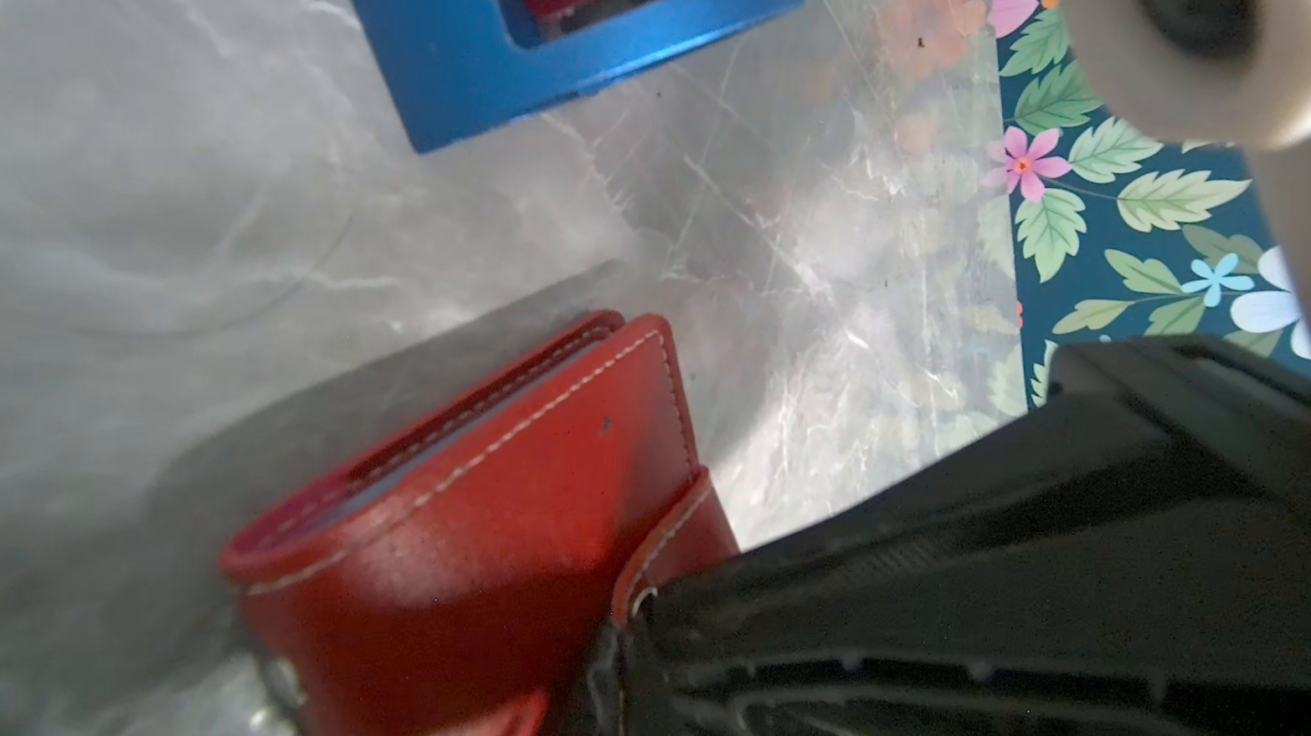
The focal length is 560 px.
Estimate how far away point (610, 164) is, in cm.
11.4
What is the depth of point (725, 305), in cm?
14.6
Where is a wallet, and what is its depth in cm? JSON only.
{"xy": [430, 581], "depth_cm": 6.9}
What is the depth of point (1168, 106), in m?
0.062
